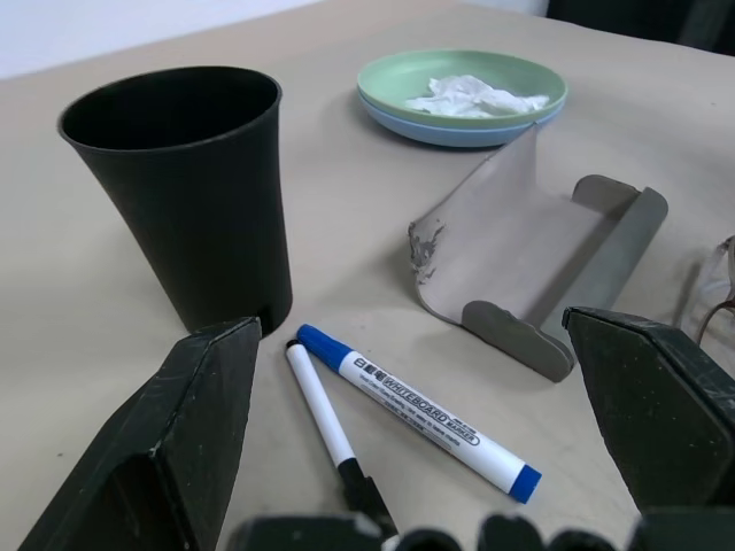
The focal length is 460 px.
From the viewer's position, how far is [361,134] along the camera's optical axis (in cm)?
37.0

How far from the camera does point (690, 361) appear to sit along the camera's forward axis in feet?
0.227

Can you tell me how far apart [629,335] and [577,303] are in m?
0.132

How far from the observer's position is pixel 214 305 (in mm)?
192

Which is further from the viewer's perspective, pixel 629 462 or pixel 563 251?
pixel 563 251

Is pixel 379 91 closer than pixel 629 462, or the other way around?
pixel 629 462

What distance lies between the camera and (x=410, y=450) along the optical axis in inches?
6.93

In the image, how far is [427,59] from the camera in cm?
44.5

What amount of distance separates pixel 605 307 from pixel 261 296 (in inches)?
6.20

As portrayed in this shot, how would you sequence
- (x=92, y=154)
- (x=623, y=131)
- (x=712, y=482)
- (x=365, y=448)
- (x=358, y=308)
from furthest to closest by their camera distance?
1. (x=623, y=131)
2. (x=358, y=308)
3. (x=365, y=448)
4. (x=92, y=154)
5. (x=712, y=482)

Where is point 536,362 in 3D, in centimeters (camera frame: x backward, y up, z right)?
(-19.8, -3.7, 7.4)

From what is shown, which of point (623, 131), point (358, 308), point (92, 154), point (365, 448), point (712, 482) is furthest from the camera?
point (623, 131)

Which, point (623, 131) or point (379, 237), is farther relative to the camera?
point (623, 131)

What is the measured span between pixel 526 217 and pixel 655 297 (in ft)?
0.280

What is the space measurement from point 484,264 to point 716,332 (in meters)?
0.110

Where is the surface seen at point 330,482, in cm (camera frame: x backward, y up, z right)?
(-16.8, -7.6, -1.4)

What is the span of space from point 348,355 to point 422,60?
0.354 meters

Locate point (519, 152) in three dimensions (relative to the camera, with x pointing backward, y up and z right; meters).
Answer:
(-0.277, 0.077, 0.093)

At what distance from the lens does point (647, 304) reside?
0.229 metres

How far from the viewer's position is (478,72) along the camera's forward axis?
44.4cm

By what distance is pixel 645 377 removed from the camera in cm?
7.5

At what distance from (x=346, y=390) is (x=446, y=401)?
1.68 inches

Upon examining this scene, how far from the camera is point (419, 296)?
0.230 meters
